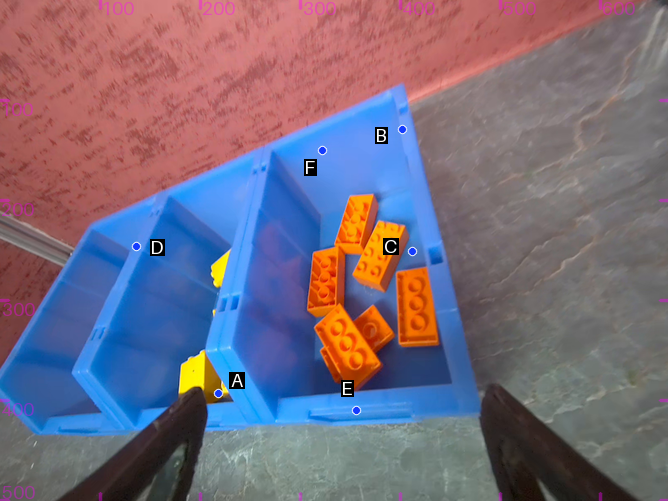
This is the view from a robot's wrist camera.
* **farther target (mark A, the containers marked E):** mark A
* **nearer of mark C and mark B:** mark B
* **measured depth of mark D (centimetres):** 31.5
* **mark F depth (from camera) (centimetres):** 29.4
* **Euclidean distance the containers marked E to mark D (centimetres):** 28.3
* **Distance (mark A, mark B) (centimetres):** 29.6
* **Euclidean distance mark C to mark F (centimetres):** 13.6
